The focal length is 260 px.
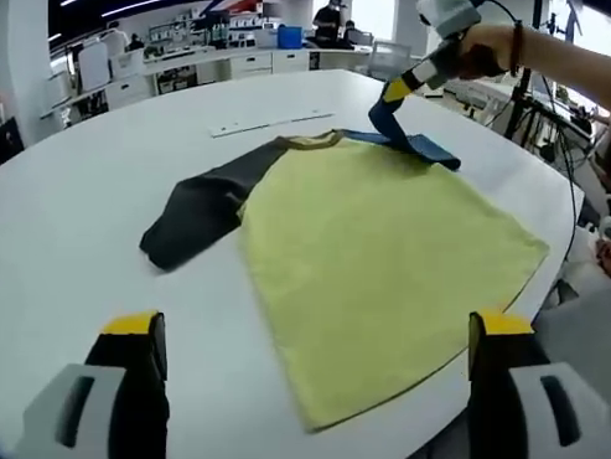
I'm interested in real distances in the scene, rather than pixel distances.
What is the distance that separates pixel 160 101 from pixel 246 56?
63.08 inches

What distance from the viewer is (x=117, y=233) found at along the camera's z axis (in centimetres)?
28.3

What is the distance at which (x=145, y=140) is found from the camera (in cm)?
49.6

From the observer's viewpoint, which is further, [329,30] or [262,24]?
[262,24]

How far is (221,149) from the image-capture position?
449mm

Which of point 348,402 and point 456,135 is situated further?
point 456,135

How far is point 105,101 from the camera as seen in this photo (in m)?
1.536

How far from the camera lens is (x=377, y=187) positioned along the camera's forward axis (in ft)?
1.156

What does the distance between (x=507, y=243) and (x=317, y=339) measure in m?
0.275

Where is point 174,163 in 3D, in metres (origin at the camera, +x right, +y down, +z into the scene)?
(-0.235, -0.113, 0.414)

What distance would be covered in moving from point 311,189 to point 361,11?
254.05 inches

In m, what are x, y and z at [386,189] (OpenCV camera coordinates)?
(0.113, -0.055, 0.351)

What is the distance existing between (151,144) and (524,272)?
0.697 metres

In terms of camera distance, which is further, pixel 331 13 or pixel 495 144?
pixel 331 13

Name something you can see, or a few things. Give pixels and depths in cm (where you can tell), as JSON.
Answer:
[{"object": "white table", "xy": [42, 237]}, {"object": "yellow garment", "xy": [383, 256], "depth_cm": 26.6}, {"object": "blue sleeve", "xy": [408, 140]}]

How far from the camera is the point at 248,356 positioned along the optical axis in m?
0.190

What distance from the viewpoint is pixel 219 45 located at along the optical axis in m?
4.266

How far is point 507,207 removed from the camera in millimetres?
330
